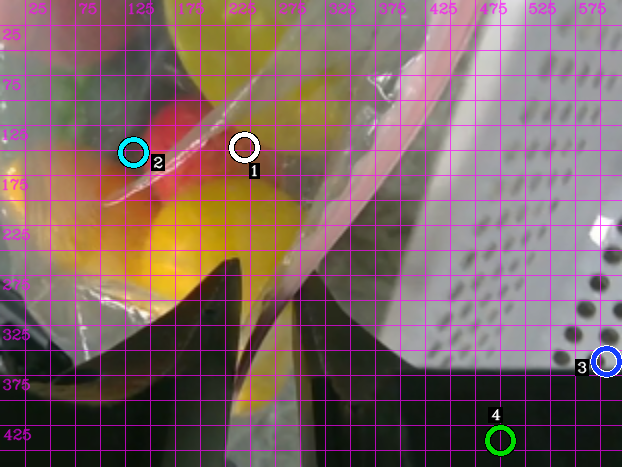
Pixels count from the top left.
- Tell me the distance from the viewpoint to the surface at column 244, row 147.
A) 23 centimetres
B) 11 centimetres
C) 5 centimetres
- A
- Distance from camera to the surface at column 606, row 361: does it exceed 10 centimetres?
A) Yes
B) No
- A
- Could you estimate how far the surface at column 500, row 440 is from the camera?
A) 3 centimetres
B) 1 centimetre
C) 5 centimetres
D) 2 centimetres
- A
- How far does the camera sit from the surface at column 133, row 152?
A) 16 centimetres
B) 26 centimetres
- B
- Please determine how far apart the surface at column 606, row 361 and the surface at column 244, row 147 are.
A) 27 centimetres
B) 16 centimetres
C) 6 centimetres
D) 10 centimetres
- B
